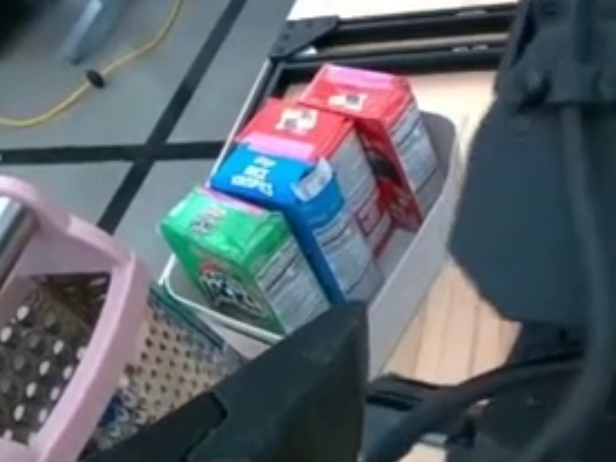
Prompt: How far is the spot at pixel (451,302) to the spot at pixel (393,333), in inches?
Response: That's roughly 1.9 in.

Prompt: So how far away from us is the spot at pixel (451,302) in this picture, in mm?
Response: Estimated at 500 mm.

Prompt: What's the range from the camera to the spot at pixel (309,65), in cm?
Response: Estimated at 71.4 cm.

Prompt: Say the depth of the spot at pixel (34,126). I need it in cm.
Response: Maybe 260.3 cm.

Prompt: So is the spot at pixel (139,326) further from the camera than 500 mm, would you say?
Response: No

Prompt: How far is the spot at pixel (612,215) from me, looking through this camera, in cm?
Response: Approximately 16.3 cm.

